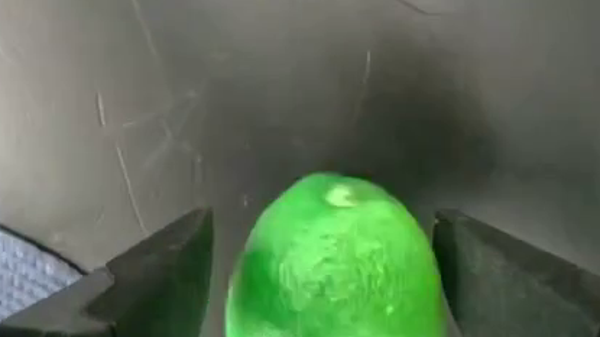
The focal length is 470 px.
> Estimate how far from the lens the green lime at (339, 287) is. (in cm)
roughly 9.4 centimeters
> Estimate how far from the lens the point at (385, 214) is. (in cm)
roughly 10.3 centimeters
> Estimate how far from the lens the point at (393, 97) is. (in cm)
roughly 12.6 centimeters
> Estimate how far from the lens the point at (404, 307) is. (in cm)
roughly 9.5 centimeters
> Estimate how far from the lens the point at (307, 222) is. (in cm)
roughly 10.2 centimeters
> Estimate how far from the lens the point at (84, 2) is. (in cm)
roughly 13.3 centimeters
